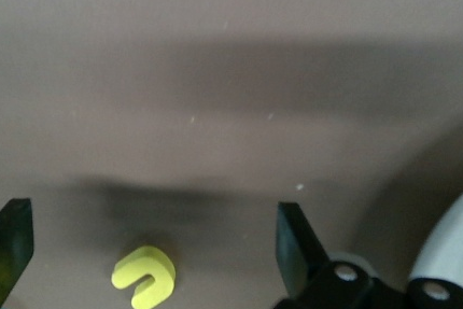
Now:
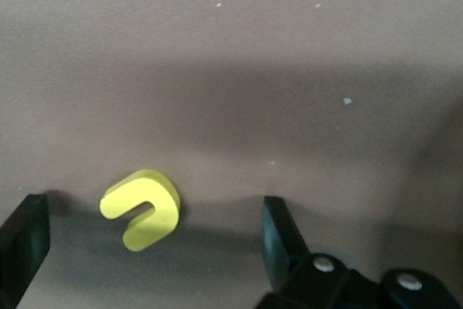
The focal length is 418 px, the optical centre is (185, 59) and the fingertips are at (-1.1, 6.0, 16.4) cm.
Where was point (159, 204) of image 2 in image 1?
[158, 276]
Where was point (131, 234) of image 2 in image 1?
[138, 299]
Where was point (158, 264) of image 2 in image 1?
out of view
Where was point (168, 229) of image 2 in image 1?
[167, 294]
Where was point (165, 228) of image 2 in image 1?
[164, 293]
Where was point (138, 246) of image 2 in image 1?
[144, 308]
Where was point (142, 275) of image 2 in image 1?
out of view
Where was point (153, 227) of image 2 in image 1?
[154, 293]
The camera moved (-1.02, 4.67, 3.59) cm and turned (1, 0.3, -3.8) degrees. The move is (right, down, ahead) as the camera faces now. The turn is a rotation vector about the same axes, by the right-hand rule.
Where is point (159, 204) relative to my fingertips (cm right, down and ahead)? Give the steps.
Same point in image 1: (158, 276)
Lens distortion: small
With the camera's turn undone = (158, 276) rotated by (-1, -0.3, 3.8) degrees = (141, 283)
Parallax in y = 283 - 204 = 79 px
Pixels from centre = 283 - 59 = 224 px
Depth = (focal length * move down - pixels from centre * move ahead) / parallax = (418 * 4.67 - 224 * 3.59) / 79 = (1952.06 - 804.16) / 79 = 1147.9 / 79 = 14.5 cm
Right of the camera = (x - centre x) * depth / focal length = (159 - 185) * 14.5 / 418 = -0.9 cm
Down from the camera = (y - centre y) * depth / focal length = (204 - 59) * 14.5 / 418 = 5.0 cm
From the fingertips = (right, down, depth) - fingertips = (-0.9, 5.0, 14.5) - (-1.1, 6.0, 16.4) = (0.2, -1.0, -1.9) cm
Between the fingers? maybe
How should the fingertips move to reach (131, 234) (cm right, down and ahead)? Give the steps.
Same point in image 1: (138, 299)
Lens distortion: small
With the camera's turn undone = (138, 299) rotated by (-1, -0.3, 3.8) degrees = (119, 305)
Parallax in y = 305 - 234 = 71 px
Pixels from centre = 305 - 59 = 246 px
Depth = (focal length * move down - pixels from centre * move ahead) / parallax = (418 * 4.67 - 246 * 3.59) / 71 = (1952.06 - 883.14) / 71 = 1068.92 / 71 = 15.1 cm
Right of the camera = (x - centre x) * depth / focal length = (131 - 185) * 15.1 / 418 = -2.0 cm
Down from the camera = (y - centre y) * depth / focal length = (234 - 59) * 15.1 / 418 = 6.3 cm
From the fingertips = (right, down, depth) - fingertips = (-2.0, 6.3, 15.1) - (-1.1, 6.0, 16.4) = (-0.9, 0.3, -1.3) cm
Between the fingers? yes
